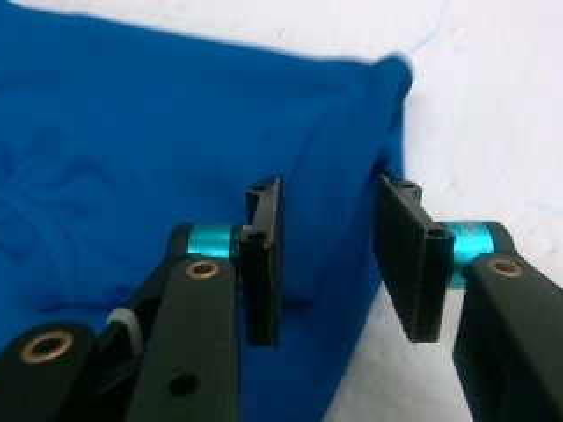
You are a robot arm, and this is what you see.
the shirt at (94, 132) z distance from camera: 17.7 centimetres
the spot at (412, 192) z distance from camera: 9.3 centimetres
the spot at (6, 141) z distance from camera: 18.4 centimetres
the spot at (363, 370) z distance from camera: 11.0 centimetres
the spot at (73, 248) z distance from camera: 13.8 centimetres
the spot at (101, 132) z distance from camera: 17.6 centimetres
